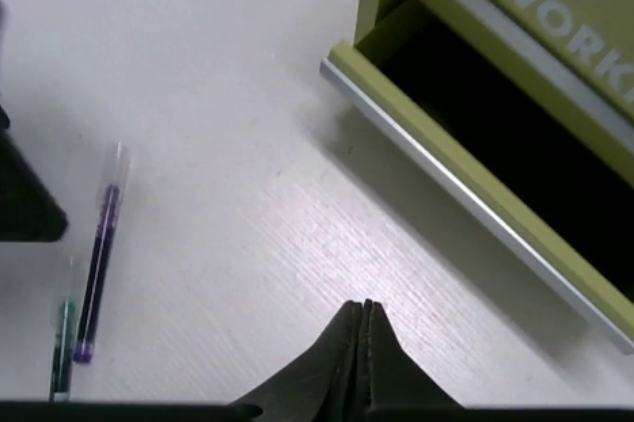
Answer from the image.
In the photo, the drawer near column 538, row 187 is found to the right of the gripper.
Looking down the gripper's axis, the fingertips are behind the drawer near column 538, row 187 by 18.6 centimetres.
